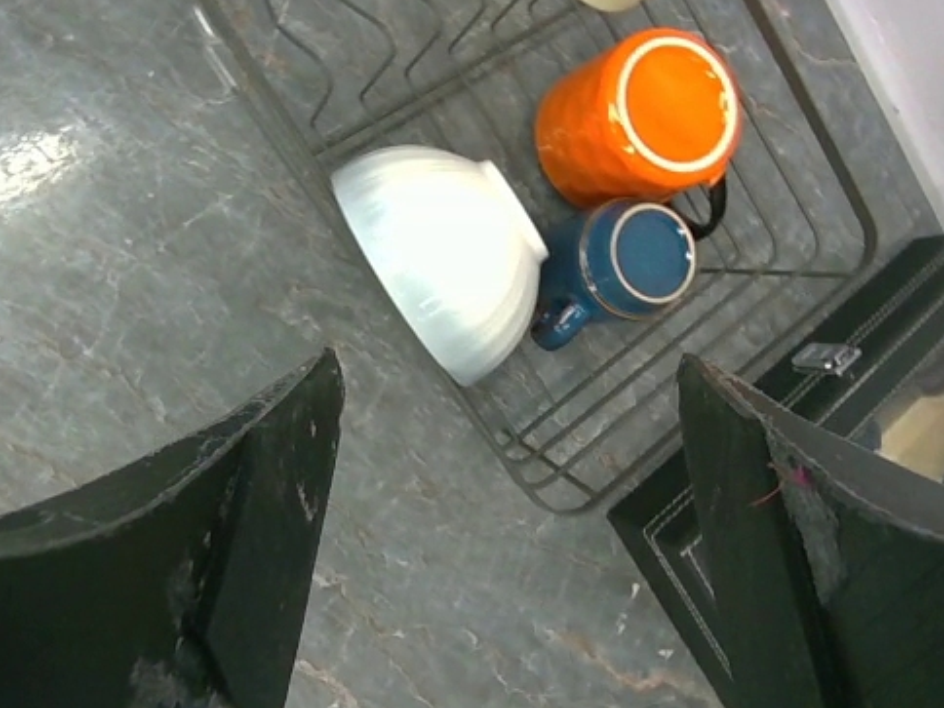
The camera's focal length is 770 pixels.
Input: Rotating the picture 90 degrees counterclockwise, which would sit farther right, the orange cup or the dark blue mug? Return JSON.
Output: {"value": "the dark blue mug"}
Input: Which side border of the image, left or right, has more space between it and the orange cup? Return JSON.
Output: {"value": "left"}
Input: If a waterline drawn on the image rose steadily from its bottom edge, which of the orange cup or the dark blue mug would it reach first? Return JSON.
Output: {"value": "the dark blue mug"}
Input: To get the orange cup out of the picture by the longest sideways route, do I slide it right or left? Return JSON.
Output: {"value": "left"}
